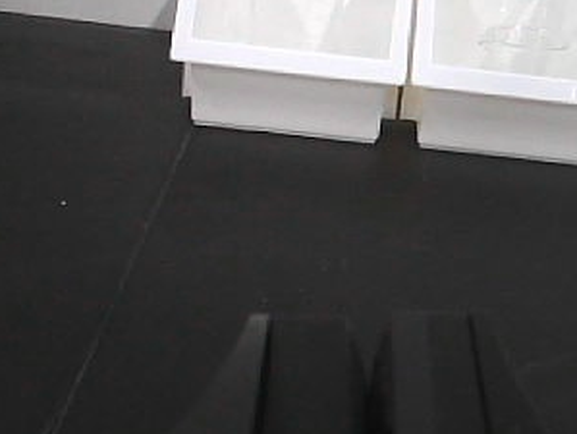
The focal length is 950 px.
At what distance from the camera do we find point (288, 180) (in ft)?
1.959

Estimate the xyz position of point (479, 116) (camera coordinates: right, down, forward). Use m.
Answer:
(0.130, -0.068, 0.641)

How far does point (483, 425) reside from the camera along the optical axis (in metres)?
0.093

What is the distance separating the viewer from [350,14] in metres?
0.712

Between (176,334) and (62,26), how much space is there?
0.465 meters

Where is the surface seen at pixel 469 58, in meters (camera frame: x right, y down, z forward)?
(0.127, -0.111, 0.661)

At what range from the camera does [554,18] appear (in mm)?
725

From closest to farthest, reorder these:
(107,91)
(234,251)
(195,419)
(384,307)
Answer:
(195,419) < (384,307) < (234,251) < (107,91)

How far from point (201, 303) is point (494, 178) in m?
0.245

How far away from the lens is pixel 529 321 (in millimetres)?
475

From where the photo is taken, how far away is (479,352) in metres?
0.105

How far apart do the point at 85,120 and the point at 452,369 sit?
0.578 metres

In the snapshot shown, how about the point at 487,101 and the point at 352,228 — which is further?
the point at 487,101

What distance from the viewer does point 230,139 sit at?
646mm

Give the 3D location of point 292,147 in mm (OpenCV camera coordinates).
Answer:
(2, -46, 644)

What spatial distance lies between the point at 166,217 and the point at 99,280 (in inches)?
2.91

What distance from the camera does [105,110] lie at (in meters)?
0.673

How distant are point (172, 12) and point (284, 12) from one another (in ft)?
0.461

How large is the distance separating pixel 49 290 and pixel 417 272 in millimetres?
185

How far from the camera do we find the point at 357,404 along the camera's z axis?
0.099m

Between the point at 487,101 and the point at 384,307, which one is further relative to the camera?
the point at 487,101

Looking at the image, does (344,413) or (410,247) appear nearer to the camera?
(344,413)

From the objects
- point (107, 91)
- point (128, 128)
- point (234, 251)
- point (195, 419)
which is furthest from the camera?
point (107, 91)
